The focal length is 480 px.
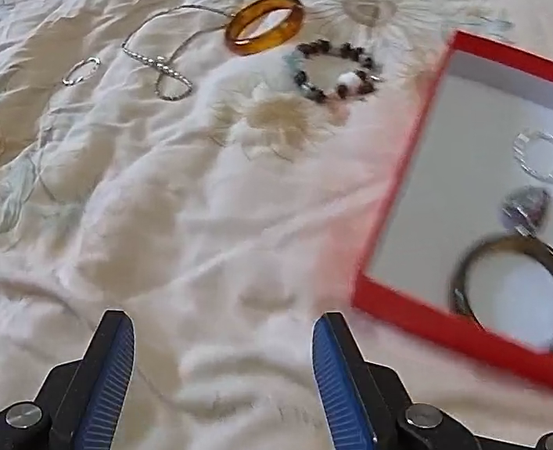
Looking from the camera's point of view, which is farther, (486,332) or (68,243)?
(68,243)

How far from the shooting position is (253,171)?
30.4 centimetres

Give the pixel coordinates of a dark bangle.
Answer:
[515,284]

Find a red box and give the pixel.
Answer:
(407, 167)

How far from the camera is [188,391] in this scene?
22.7cm

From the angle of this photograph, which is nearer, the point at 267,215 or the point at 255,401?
the point at 255,401

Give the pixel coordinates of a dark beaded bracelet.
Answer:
(335, 70)

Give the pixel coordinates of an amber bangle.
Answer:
(263, 23)

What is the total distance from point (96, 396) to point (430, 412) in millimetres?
63

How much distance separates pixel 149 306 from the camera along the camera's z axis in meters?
0.260

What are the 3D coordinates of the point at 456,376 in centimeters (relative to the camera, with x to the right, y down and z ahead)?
(8.7, 7.2, 21.2)

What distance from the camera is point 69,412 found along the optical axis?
0.077 meters

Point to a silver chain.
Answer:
(160,57)

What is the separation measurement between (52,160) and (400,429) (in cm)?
32.2

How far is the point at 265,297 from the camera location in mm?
256

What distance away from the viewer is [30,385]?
0.701 feet

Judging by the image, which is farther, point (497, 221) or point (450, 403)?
point (497, 221)

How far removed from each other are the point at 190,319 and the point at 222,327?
0.019m

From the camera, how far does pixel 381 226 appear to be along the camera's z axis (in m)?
0.233

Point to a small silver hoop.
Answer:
[81, 72]

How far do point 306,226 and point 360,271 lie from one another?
0.068 meters

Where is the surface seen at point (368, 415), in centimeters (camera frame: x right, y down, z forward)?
(1.7, 3.5, 8.3)

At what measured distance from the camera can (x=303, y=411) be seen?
8.39 inches
